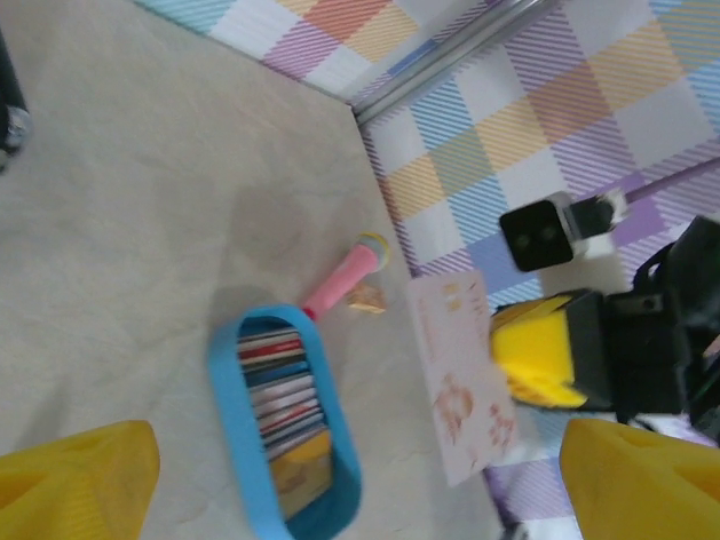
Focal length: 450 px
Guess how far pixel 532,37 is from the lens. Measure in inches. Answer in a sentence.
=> The distance from the camera to pixel 532,37 is 26.5 in.
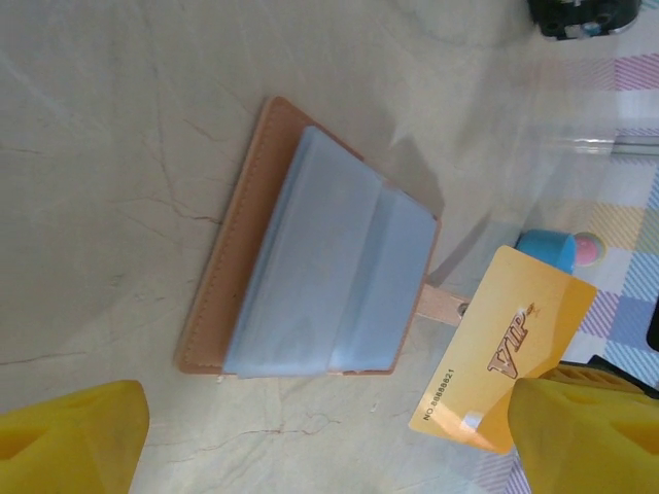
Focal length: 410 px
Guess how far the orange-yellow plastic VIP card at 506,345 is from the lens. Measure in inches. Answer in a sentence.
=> The distance from the camera to the orange-yellow plastic VIP card at 506,345 is 6.6 in.
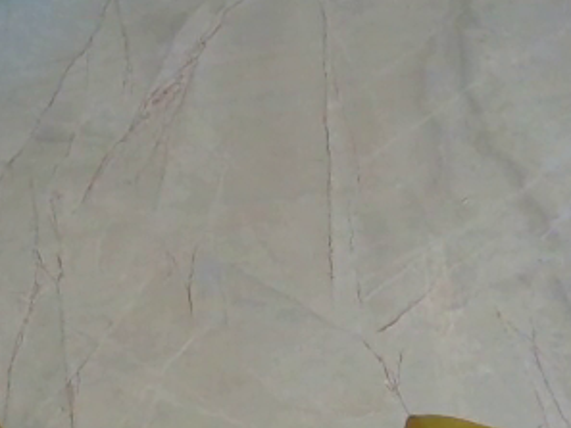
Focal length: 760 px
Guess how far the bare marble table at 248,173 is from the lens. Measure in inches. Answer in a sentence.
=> The distance from the camera to the bare marble table at 248,173 is 8.6 in.
